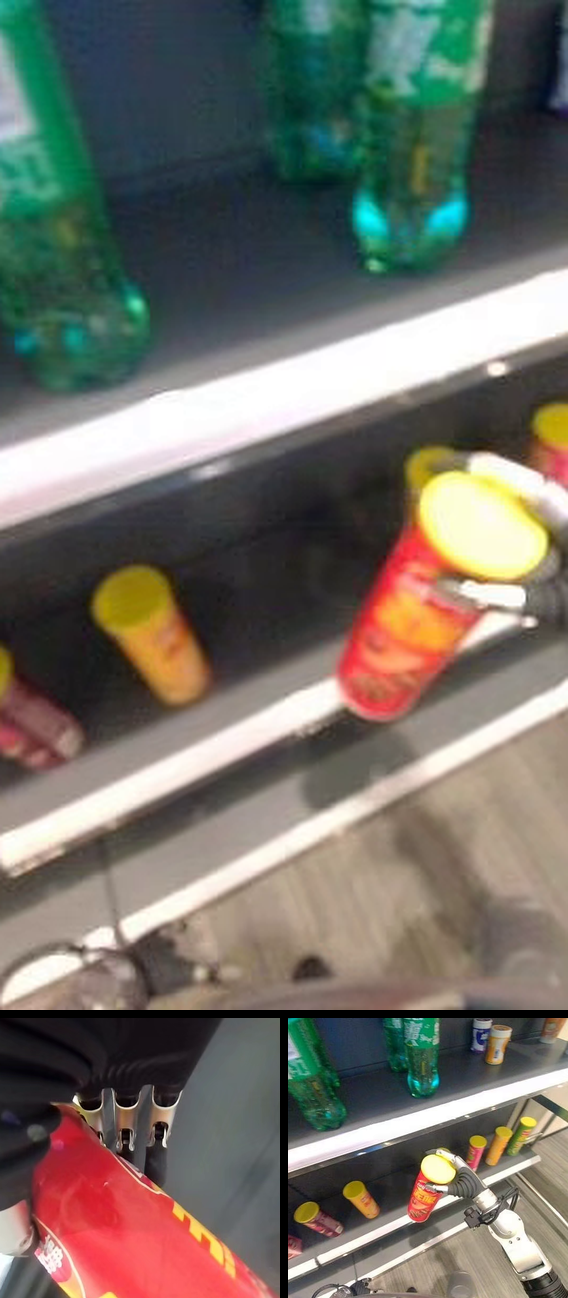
- The spot at (55, 1218) and the spot at (262, 1241): which one is nearer to the camera? Use a full sentence.
- In the depth comparison of the spot at (55, 1218) and the spot at (262, 1241), the closer one is the spot at (55, 1218).
- The spot at (249, 1140) further away than the spot at (182, 1281)?
- Yep
- The spot at (155, 1128) vs the spot at (143, 1267): is the first one nearer the camera?
- Nope
- Measure the straight-line distance from the spot at (143, 1267) to the spot at (249, 1140). Use a full sentence.
- The 3D distance between the spot at (143, 1267) and the spot at (249, 1140) comes to 47.4 centimeters.
- From the camera, how far is the spot at (123, 1103)? Tell me briefly.
- The depth of the spot at (123, 1103) is 12.0 centimeters.
- Estimate the true distance between the spot at (123, 1103) and the spot at (55, 1218). Use a full sentence.
- Measured in 3D, the distance from the spot at (123, 1103) to the spot at (55, 1218) is 7.6 centimeters.
- what is distance between the spot at (182, 1281) and the spot at (155, 1128)
Use a full sentence.
- In the real scene, the spot at (182, 1281) and the spot at (155, 1128) are separated by 8.7 centimeters, point to point.
